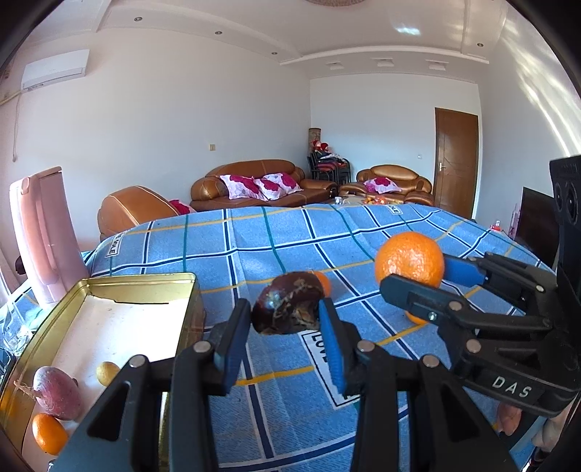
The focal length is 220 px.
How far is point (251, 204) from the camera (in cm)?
224.9
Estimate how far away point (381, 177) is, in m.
3.304
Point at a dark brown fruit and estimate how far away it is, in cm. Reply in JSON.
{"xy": [287, 305], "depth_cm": 11.0}
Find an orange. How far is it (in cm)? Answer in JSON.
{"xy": [410, 254], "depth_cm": 11.6}
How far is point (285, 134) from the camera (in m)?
3.677
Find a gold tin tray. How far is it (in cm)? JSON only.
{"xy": [158, 287], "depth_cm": 24.1}
